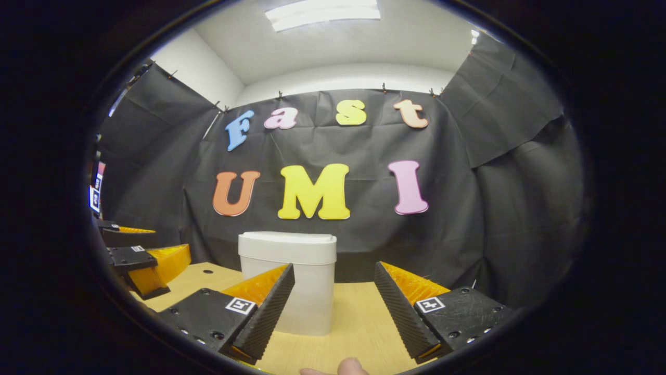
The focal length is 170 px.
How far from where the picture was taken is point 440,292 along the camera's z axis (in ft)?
0.25

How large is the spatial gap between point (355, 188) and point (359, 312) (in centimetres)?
60.4

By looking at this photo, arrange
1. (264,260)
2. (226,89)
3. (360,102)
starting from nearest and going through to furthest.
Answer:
(264,260) → (360,102) → (226,89)

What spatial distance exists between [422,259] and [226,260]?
1.03 metres

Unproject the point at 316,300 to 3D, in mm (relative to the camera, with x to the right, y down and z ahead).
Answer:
(-37, 233, 255)

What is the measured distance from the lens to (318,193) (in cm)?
80.0

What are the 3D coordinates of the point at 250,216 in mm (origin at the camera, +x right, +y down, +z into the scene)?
(-447, 138, 787)

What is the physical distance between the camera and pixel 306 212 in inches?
30.81

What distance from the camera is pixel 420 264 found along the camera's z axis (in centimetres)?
64.7

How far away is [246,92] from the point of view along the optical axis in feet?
5.40

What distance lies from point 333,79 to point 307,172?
4.865 ft

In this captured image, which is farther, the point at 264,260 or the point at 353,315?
the point at 353,315

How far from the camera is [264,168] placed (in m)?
0.86

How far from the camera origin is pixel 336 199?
0.78 m

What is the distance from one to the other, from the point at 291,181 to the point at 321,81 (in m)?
1.53

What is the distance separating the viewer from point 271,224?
30.53 inches

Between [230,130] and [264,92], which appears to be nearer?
[230,130]

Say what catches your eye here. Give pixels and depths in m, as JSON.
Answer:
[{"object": "bin", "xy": [309, 295], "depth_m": 0.255}]
